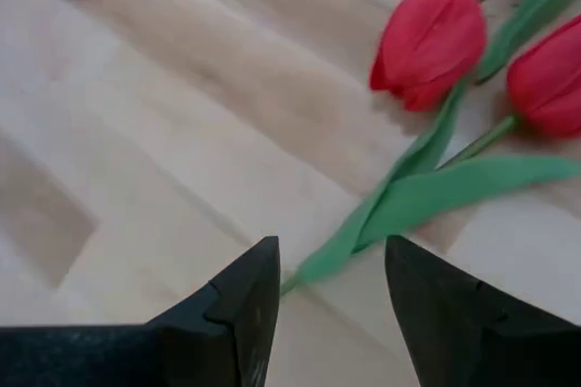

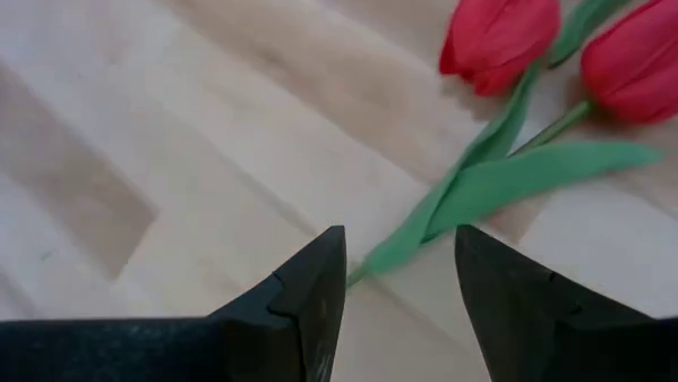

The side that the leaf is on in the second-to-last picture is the right.
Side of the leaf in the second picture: right.
